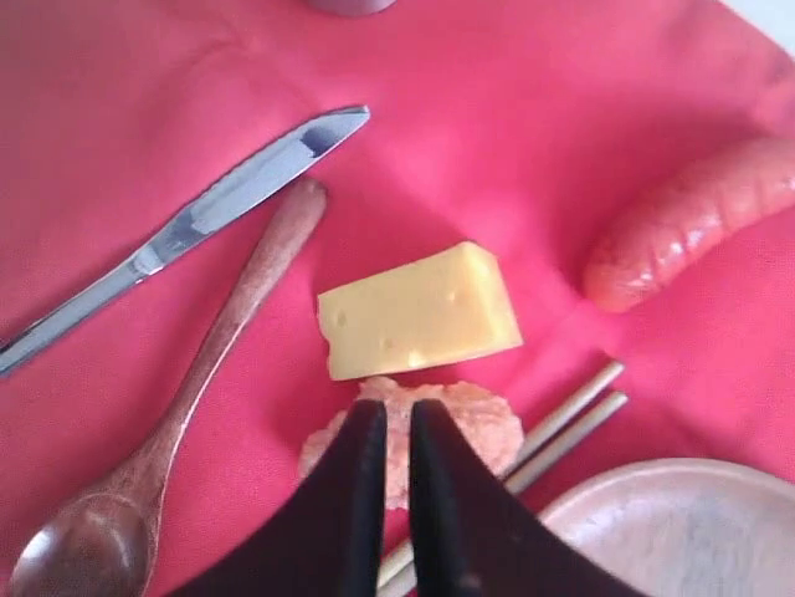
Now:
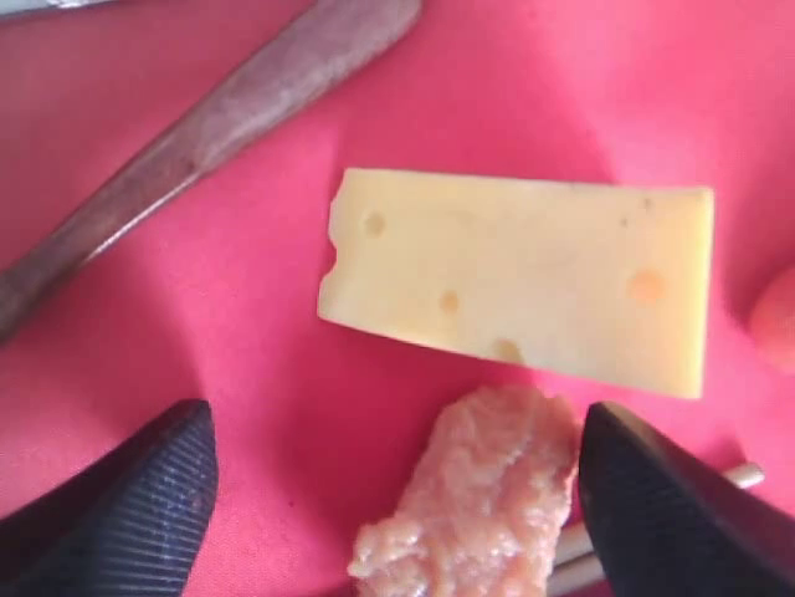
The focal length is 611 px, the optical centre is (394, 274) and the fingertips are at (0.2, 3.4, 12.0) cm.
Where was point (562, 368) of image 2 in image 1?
[451, 357]
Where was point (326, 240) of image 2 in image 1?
[321, 338]
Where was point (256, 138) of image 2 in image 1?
[263, 298]
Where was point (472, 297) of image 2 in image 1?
[398, 338]
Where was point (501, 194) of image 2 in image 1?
[391, 279]
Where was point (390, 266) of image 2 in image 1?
[356, 338]
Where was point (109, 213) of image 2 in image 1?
[205, 364]
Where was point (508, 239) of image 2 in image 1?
[402, 300]
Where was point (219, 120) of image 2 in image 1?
[241, 297]
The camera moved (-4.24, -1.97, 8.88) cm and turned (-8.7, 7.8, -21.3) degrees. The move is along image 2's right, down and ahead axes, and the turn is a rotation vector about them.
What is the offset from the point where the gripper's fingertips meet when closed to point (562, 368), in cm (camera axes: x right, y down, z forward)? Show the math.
Same point in image 1: (451, 357)
Lens distortion: small
Without the rotation = (451, 357) rotated by (8.7, -7.8, 21.3) degrees = (353, 265)
Shift in x = 353 − 562 = -209 px
Pixels from centre = 353 − 394 = -41 px
Depth = (focal length × move right − pixels from centre × move ahead) / shift = (611 × (-4.24) − (-41) × 8.88) / (-209) = (-2590.64 − (-364.08)) / (-209) = -2226.56 / (-209) = 10.7 cm
Right of the camera = (x − centre x) × depth / focal length = (562 − 394) × 10.7 / 611 = 2.9 cm
Down from the camera = (y − centre y) × depth / focal length = (368 − 274) × 10.7 / 611 = 1.6 cm
From the fingertips = (right, down, depth) − fingertips = (2.9, 1.6, 10.7) − (0.2, 3.4, 12.0) = (2.7, -1.8, -1.3) cm
Would the fingertips close on that exact spot? no
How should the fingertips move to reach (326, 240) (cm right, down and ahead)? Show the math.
Same point in image 1: (321, 338)
Lens distortion: small
Without the rotation = (321, 338) rotated by (8.7, -7.8, 21.3) degrees = (235, 200)
Shift in x = 235 − 326 = -91 px
Pixels from centre = 235 − 394 = -159 px
Depth = (focal length × move right − pixels from centre × move ahead) / shift = (611 × (-4.24) − (-159) × 8.88) / (-91) = (-2590.64 − (-1411.92)) / (-91) = -1178.72 / (-91) = 13.0 cm
Right of the camera = (x − centre x) × depth / focal length = (326 − 394) × 13.0 / 611 = -1.4 cm
Down from the camera = (y − centre y) × depth / focal length = (240 − 274) × 13.0 / 611 = -0.7 cm
From the fingertips = (right, down, depth) − fingertips = (-1.4, -0.7, 13.0) − (0.2, 3.4, 12.0) = (-1.6, -4.1, 1.0) cm
Would the fingertips close on that exact spot? no
